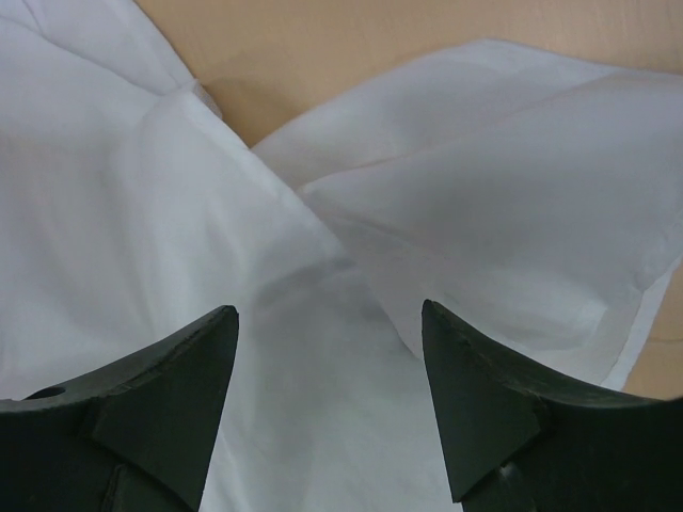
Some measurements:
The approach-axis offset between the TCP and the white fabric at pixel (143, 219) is 3 in.
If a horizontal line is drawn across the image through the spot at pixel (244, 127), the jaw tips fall below it.
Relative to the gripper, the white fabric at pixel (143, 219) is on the left.
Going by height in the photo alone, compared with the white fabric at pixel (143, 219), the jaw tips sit lower.
